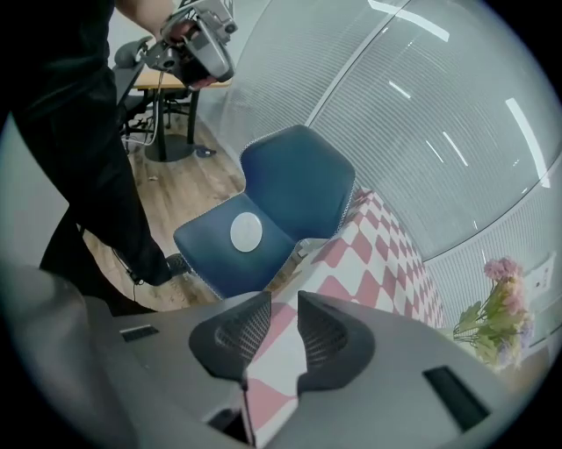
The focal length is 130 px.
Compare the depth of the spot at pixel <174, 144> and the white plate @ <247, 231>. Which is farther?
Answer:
the spot at pixel <174, 144>
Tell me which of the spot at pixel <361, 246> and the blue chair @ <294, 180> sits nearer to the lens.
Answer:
the spot at pixel <361, 246>
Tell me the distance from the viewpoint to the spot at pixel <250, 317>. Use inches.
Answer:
approx. 3.0 in
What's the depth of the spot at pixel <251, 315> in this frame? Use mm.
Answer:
approx. 78 mm
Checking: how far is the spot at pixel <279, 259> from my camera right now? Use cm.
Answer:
approx. 57.1 cm
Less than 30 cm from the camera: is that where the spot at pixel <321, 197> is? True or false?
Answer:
false
